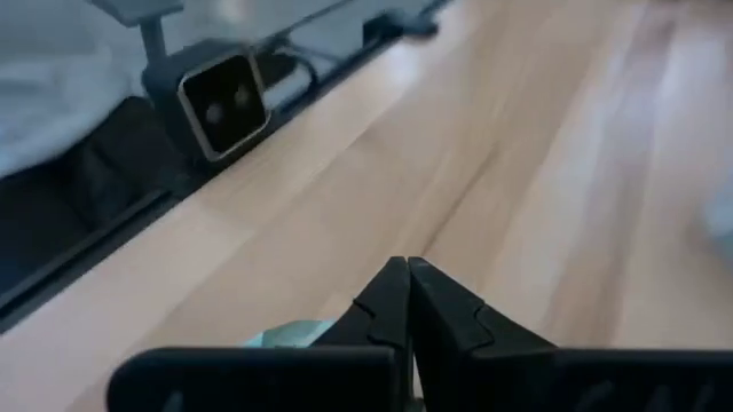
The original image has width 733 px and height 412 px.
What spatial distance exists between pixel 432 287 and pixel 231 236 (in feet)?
0.353

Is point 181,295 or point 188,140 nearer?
point 181,295

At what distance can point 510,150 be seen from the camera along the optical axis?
19.7cm

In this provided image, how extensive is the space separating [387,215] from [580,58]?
0.210 metres

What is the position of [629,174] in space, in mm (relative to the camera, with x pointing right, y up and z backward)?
(129, 17, -182)

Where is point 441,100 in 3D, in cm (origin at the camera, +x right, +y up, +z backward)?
(4.6, 6.8, -23.3)

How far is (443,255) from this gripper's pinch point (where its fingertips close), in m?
0.047

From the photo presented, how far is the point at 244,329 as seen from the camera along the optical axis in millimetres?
131

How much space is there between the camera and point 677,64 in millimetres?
258

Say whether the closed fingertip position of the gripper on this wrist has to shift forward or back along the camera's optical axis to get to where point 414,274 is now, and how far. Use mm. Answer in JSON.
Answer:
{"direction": "back", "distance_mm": 18}

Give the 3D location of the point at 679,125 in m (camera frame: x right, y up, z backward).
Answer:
(0.178, 0.047, -0.210)

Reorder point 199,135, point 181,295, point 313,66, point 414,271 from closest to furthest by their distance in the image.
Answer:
point 414,271 < point 181,295 < point 199,135 < point 313,66

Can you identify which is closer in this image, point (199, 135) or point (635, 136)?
point (199, 135)

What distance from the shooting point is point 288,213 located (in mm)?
169

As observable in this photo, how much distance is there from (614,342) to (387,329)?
10.4cm

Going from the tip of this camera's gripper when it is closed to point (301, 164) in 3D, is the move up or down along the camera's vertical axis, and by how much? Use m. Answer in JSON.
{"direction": "up", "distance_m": 0.041}

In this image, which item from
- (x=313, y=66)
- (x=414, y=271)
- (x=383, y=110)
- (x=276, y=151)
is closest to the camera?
(x=414, y=271)

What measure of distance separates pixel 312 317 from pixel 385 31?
0.255 meters

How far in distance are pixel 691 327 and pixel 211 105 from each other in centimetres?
21.0

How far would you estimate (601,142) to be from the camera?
0.658 feet

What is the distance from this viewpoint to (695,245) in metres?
0.152

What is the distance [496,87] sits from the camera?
0.242 metres

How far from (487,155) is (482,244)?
0.199 feet

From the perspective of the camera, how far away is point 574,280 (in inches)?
5.60

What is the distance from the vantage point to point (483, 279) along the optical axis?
0.143 metres

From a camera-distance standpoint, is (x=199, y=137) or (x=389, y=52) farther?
(x=389, y=52)

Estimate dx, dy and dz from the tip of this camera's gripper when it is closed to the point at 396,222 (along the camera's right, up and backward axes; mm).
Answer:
(2, 12, -55)
